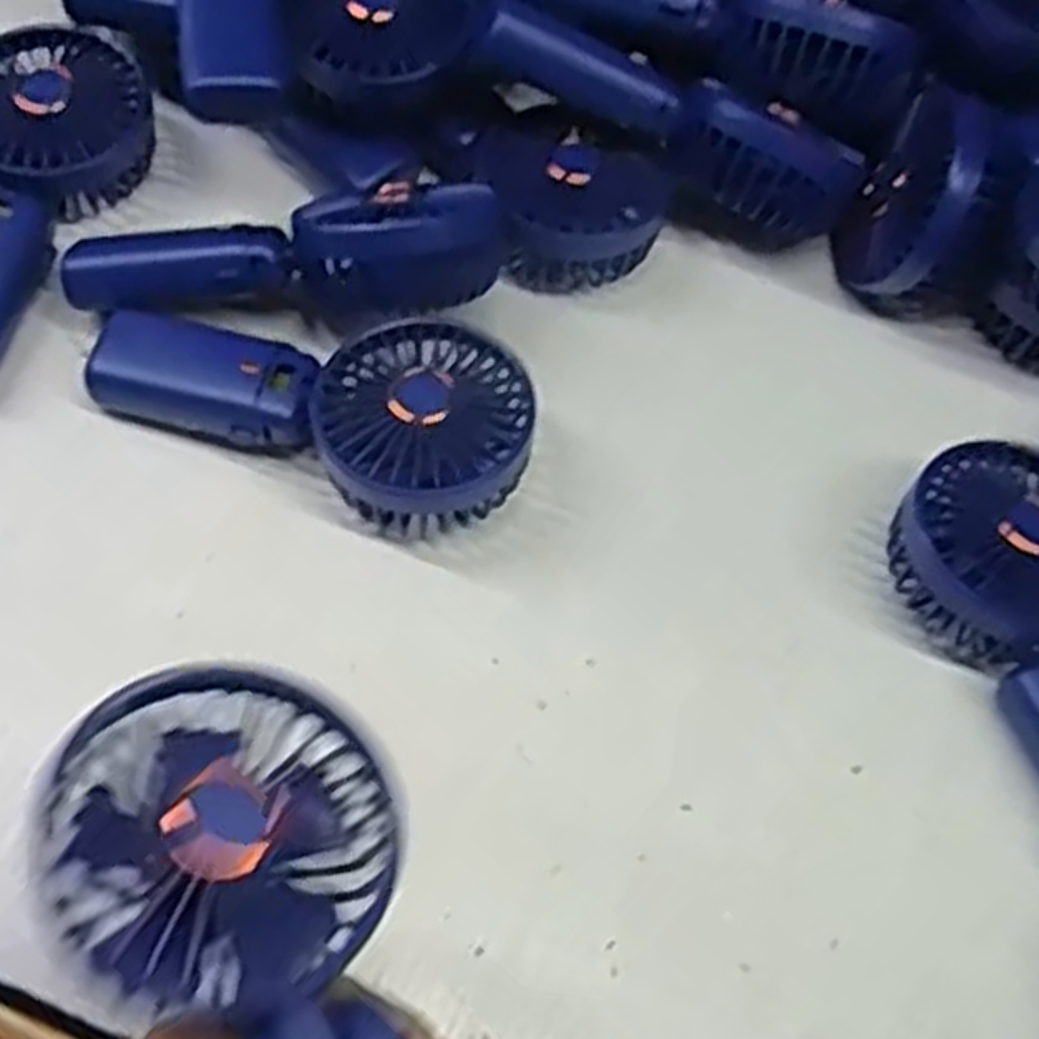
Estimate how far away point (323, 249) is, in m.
0.49
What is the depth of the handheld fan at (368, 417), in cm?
50.3
